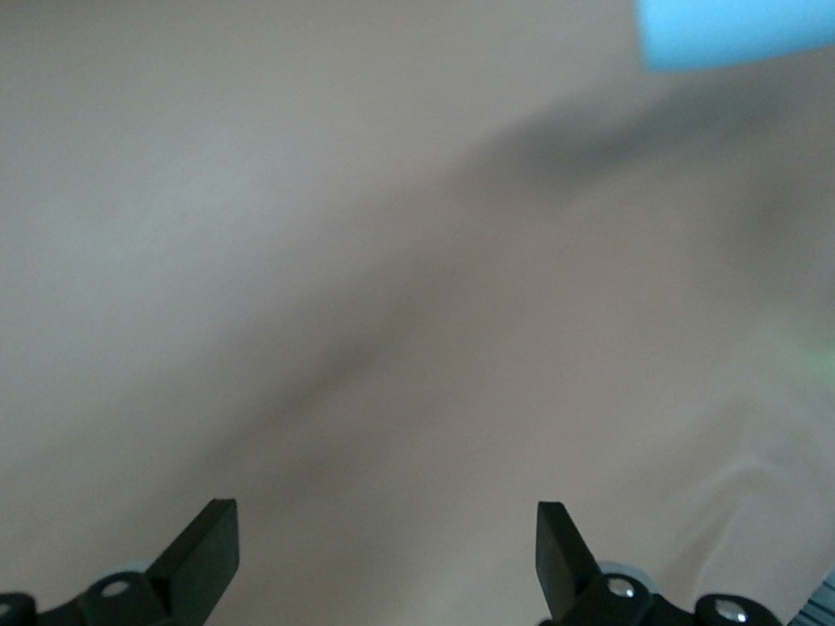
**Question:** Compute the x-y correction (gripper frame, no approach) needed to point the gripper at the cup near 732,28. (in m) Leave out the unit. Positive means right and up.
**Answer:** [0.189, 0.218]

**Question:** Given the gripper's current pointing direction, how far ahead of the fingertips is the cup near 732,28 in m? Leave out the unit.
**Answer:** 0.145

